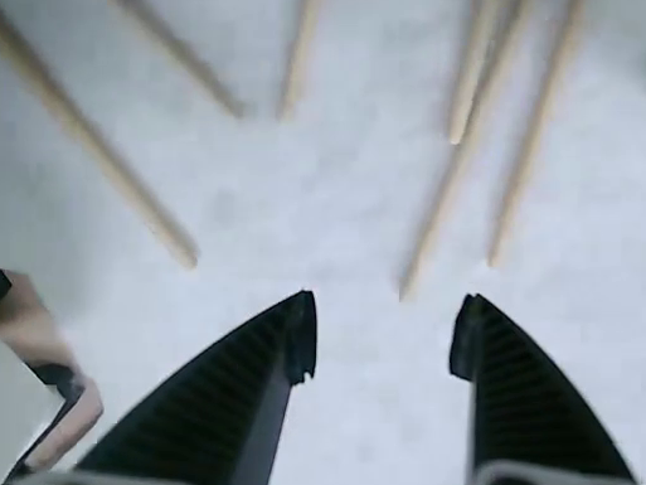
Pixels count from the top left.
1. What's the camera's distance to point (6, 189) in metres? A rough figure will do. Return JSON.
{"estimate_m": 0.20}
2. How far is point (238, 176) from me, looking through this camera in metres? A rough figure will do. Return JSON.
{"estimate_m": 0.20}
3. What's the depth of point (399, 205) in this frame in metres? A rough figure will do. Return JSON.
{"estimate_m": 0.20}
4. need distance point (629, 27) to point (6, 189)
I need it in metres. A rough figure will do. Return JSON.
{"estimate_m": 0.21}
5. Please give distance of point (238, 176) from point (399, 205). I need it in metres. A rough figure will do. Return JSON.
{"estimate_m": 0.06}
